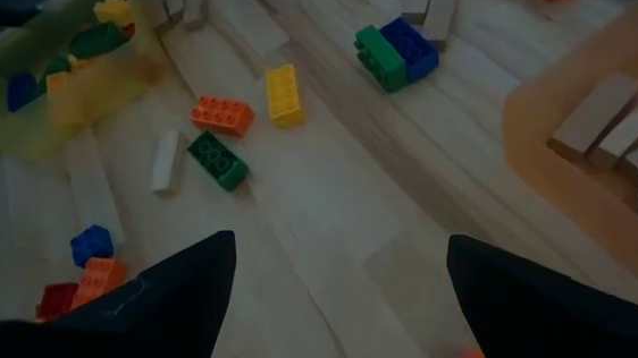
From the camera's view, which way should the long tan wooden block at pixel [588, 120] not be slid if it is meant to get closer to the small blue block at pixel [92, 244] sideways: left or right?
right
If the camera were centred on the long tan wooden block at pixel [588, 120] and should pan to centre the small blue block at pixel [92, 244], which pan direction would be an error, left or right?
right
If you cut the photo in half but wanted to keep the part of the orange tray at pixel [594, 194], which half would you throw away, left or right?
left
